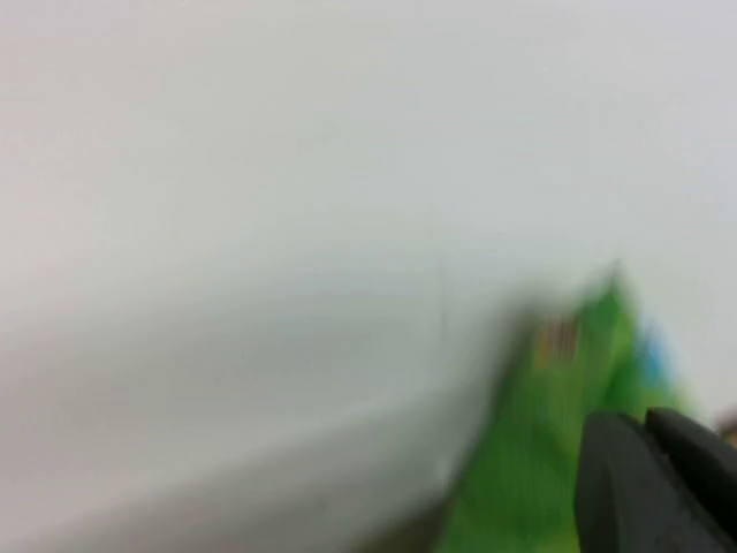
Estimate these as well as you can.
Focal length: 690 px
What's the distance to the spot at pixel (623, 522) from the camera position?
The camera is 8.2 centimetres from the spot at pixel (623, 522).
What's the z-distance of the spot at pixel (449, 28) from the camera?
Approximately 14.0 centimetres.
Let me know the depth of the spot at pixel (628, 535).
Depth: 7.9 centimetres.
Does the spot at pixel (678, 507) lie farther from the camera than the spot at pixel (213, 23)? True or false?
false
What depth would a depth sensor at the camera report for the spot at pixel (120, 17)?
Roughly 10.9 centimetres from the viewpoint.
